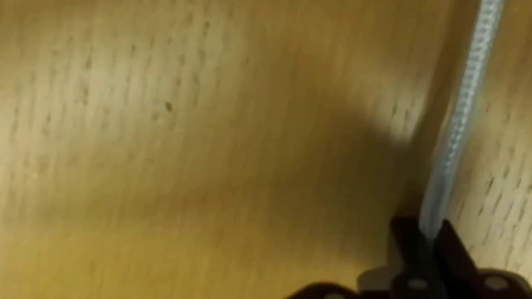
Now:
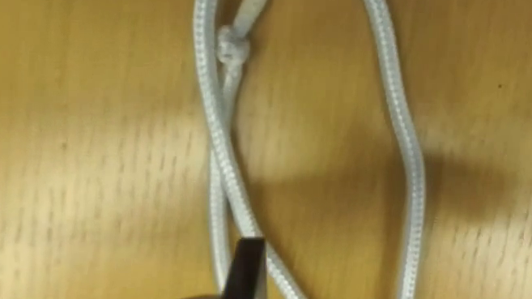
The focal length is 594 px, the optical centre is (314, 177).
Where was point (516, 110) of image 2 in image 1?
out of view
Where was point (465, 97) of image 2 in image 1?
out of view
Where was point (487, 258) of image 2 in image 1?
out of view
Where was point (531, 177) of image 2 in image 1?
out of view
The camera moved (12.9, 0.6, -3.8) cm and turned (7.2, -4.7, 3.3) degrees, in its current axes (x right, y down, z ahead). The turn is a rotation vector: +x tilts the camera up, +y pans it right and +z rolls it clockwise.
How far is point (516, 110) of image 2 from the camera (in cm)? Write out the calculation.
Match in image 1: out of view, so can't triangulate
Depth by eye ~ 19.8 cm
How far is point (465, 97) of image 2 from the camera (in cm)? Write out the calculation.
Match in image 1: out of view, so can't triangulate
Depth by eye ~ 19.6 cm
